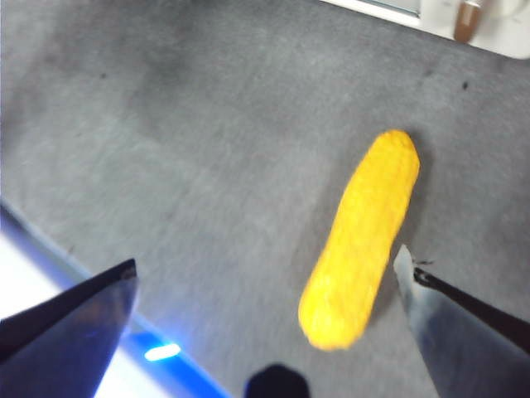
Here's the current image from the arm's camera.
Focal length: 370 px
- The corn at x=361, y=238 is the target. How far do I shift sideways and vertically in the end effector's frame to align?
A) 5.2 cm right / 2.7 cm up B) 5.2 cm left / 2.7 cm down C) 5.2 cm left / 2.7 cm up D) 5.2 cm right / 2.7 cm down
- D
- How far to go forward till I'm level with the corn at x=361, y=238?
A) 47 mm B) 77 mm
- B
